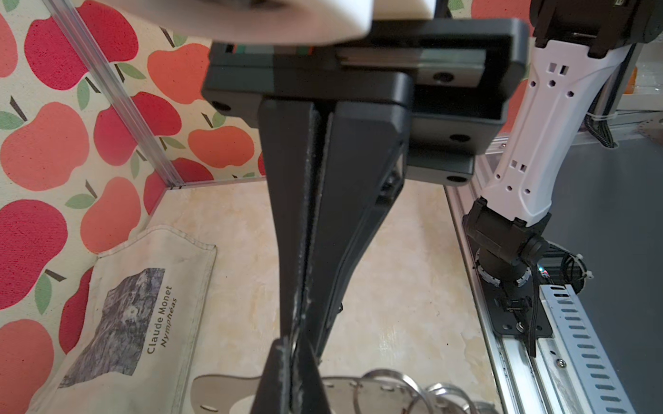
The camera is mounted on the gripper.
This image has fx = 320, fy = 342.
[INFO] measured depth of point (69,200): 60.5 cm
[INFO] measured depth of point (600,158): 66.5 cm
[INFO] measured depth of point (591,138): 69.8 cm
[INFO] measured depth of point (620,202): 60.2 cm
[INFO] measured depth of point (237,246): 67.8 cm
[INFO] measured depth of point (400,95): 9.3 cm
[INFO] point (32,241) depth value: 53.4 cm
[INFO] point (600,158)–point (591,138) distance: 5.6 cm
